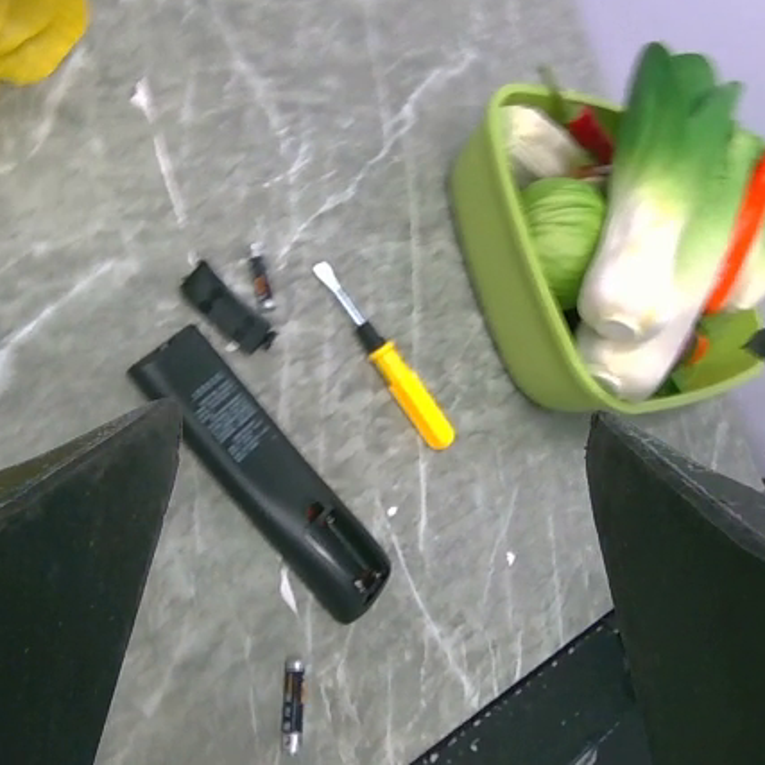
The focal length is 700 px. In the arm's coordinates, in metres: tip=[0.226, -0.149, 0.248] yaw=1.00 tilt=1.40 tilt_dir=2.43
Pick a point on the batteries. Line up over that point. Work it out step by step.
Batteries: pixel (260, 280)
Spot straight below the gripper: (65, 559)
Gap right in the image ≈ 0.073 m
Gap up in the image ≈ 0.173 m
Image right, in the arm's axes = (cos(yaw), sin(yaw)) = (cos(1.00), sin(1.00)) = (0.540, 0.841)
Image up, in the arm's axes = (-sin(yaw), cos(yaw)) = (-0.841, 0.540)
Move = gap right * image right + gap up * image up = 0.073 * (0.540, 0.841) + 0.173 * (-0.841, 0.540) = (-0.106, 0.155) m
New position = tip + move = (0.226, -0.149) + (-0.106, 0.155) = (0.120, 0.006) m
Length of the move = sqrt((-0.106)^2 + 0.155^2) = 0.188 m
Lined up to begin with (within 0.02 m)? 0.188 >= 0.02, so no
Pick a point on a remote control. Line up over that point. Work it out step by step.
Remote control: pixel (260, 470)
Spot straight below the gripper: (65, 559)
Gap right in the image ≈ 0.083 m
Gap up in the image ≈ 0.054 m
Image right, in the arm's axes = (cos(yaw), sin(yaw)) = (cos(1.00), sin(1.00)) = (0.540, 0.841)
Image up, in the arm's axes = (-sin(yaw), cos(yaw)) = (-0.841, 0.540)
Move = gap right * image right + gap up * image up = 0.083 * (0.540, 0.841) + 0.054 * (-0.841, 0.540) = (-0.001, 0.099) m
New position = tip + move = (0.226, -0.149) + (-0.001, 0.099) = (0.225, -0.050) m
Length of the move = sqrt((-0.001)^2 + 0.099^2) = 0.099 m
Lined up to begin with (within 0.02 m)? 0.099 >= 0.02, so no
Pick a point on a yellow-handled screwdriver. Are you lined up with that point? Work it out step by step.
Yellow-handled screwdriver: pixel (398, 378)
Spot straight below the gripper: (65, 559)
Gap right in the image ≈ 0.175 m
Gap up in the image ≈ 0.134 m
Image right, in the arm's axes = (cos(yaw), sin(yaw)) = (cos(1.00), sin(1.00)) = (0.540, 0.841)
Image up, in the arm's axes = (-sin(yaw), cos(yaw)) = (-0.841, 0.540)
Move = gap right * image right + gap up * image up = 0.175 * (0.540, 0.841) + 0.134 * (-0.841, 0.540) = (-0.018, 0.220) m
New position = tip + move = (0.226, -0.149) + (-0.018, 0.220) = (0.208, 0.071) m
Length of the move = sqrt((-0.018)^2 + 0.220^2) = 0.221 m
Lined up (within 0.02 m)? 0.221 >= 0.02, so no
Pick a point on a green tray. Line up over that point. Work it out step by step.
Green tray: pixel (502, 289)
Spot straight below the gripper: (65, 559)
Gap right in the image ≈ 0.250 m
Gap up in the image ≈ 0.220 m
Image right, in the arm's axes = (cos(yaw), sin(yaw)) = (cos(1.00), sin(1.00)) = (0.540, 0.841)
Image up, in the arm's axes = (-sin(yaw), cos(yaw)) = (-0.841, 0.540)
Move = gap right * image right + gap up * image up = 0.250 * (0.540, 0.841) + 0.220 * (-0.841, 0.540) = (-0.050, 0.329) m
New position = tip + move = (0.226, -0.149) + (-0.050, 0.329) = (0.176, 0.180) m
Length of the move = sqrt((-0.050)^2 + 0.329^2) = 0.333 m
Lined up to begin with (within 0.02 m)? 0.333 >= 0.02, so no
